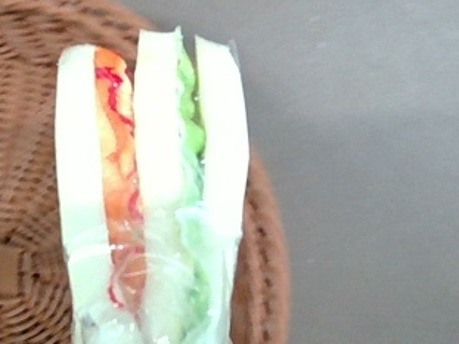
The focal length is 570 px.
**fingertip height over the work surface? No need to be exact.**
6 in.

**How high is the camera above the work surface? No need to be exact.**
12 in.

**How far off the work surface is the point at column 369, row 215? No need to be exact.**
0 in.

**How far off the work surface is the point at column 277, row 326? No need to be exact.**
2 in.

